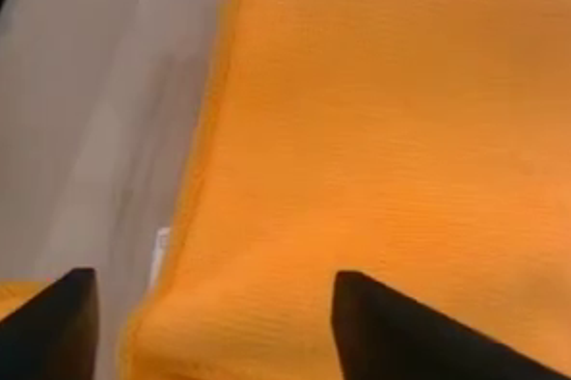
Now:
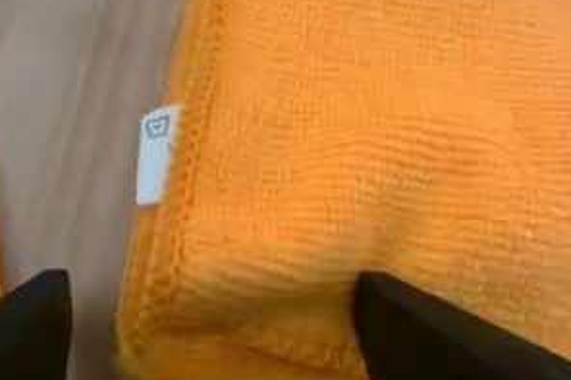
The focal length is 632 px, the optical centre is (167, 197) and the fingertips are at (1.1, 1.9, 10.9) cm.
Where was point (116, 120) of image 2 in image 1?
[134, 268]
